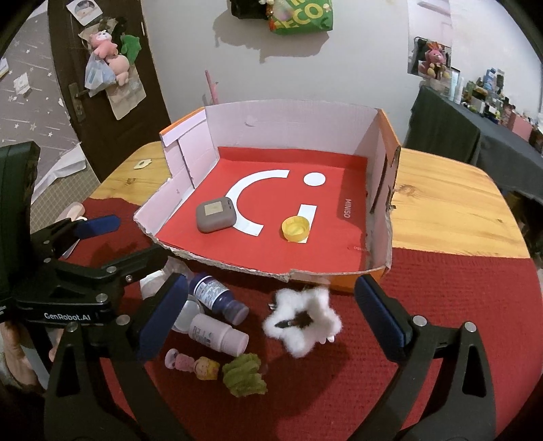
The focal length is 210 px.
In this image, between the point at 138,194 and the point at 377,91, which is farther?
the point at 377,91

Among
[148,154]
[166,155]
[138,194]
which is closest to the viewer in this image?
[166,155]

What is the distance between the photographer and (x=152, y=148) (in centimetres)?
51.2

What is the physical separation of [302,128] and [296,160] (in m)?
0.057

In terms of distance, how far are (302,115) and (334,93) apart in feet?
3.394

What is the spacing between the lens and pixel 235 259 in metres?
0.216

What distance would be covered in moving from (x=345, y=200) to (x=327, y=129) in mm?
107

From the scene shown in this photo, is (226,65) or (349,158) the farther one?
(226,65)

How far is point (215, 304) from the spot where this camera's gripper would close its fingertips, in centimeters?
7.4

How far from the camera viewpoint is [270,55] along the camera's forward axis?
980mm

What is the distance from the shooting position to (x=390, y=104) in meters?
0.982

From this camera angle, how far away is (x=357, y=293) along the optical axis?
102mm

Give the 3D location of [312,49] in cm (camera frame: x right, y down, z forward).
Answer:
(24.0, -94.8, 89.3)

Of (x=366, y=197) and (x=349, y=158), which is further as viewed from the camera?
(x=349, y=158)

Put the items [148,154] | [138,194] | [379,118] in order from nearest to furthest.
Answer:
[379,118] < [138,194] < [148,154]

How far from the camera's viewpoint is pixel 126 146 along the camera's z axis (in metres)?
1.148

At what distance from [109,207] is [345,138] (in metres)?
0.452

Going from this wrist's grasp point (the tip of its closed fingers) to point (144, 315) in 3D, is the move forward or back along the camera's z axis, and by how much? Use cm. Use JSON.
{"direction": "back", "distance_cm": 6.3}

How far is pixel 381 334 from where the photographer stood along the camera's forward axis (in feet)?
0.234

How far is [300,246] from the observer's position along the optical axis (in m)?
0.219

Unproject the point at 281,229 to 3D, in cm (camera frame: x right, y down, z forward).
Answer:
(1.3, 1.5, 24.2)

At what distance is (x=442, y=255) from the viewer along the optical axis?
0.184 metres

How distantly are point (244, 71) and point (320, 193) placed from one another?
1234 millimetres

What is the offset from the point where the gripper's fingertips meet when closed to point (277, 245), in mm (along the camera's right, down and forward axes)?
(7, -6, 96)

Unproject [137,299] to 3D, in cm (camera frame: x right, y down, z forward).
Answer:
(-15.4, 9.7, 19.5)

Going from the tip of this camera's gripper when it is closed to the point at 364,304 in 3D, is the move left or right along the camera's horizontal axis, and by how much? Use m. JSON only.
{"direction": "right", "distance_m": 0.047}

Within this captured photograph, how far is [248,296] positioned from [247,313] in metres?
0.020
